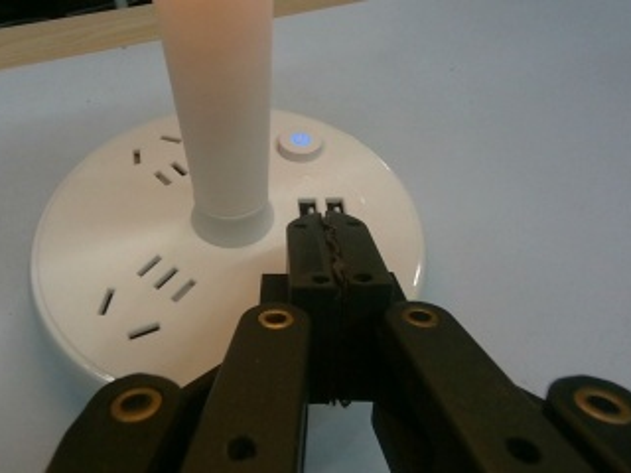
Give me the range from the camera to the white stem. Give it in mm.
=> about 88 millimetres
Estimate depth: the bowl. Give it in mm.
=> not in view
